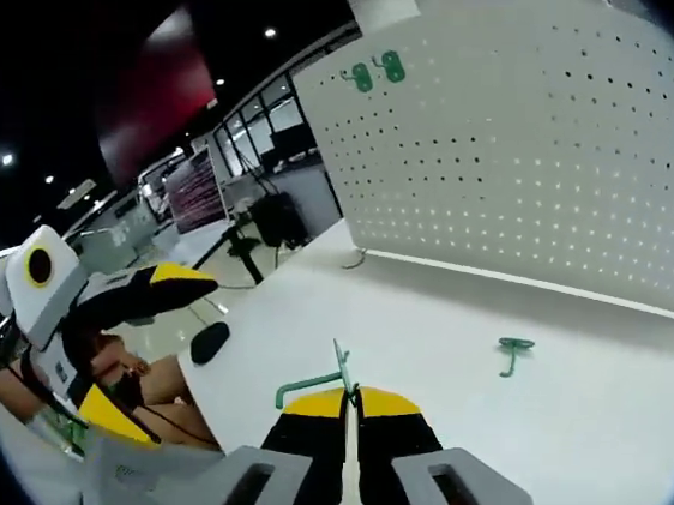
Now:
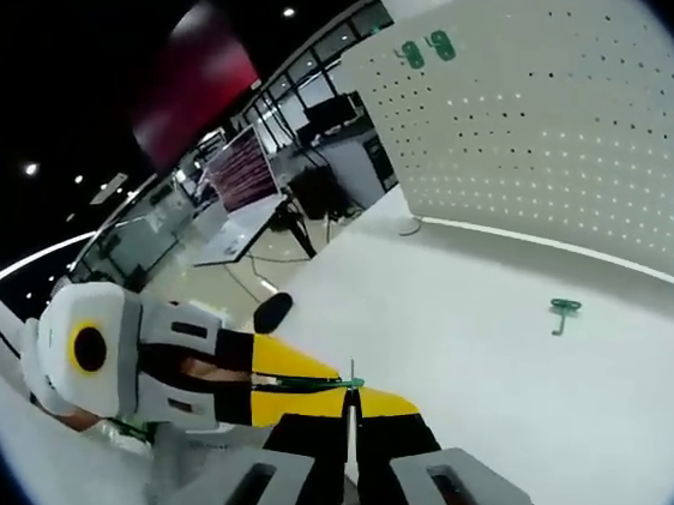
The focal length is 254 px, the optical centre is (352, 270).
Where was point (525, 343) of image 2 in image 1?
[470, 387]
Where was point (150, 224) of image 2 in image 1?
[113, 237]
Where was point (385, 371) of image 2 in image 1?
hidden
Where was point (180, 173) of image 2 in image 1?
[146, 187]
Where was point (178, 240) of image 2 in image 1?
[139, 256]
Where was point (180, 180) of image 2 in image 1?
[146, 194]
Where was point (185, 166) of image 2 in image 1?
[152, 180]
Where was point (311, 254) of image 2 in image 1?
[257, 282]
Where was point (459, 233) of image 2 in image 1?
[405, 267]
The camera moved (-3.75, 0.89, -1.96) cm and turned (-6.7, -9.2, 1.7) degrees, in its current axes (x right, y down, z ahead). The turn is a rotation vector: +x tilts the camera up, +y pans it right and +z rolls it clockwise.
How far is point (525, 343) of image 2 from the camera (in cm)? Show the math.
In image 1: (470, 387)
Lens distortion: too large to triangulate
Depth ≈ 23.6 cm
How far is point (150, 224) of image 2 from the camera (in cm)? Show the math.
In image 1: (113, 237)
Lens distortion: too large to triangulate
Depth ≈ 456.3 cm
